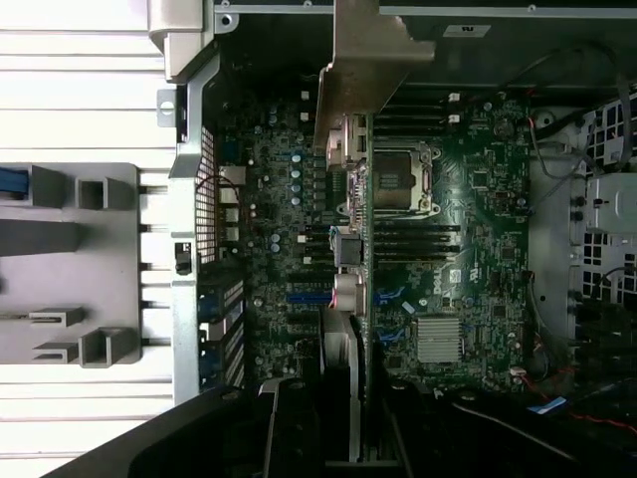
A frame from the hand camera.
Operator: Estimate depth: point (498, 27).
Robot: 0.268 m or so.
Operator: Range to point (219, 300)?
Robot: Somewhere near 0.283 m.
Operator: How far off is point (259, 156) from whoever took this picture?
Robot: Its depth is about 0.387 m.
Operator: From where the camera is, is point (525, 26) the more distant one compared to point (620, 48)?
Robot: no
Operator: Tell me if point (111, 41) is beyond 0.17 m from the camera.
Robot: yes
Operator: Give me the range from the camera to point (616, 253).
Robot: Its depth is about 0.361 m.
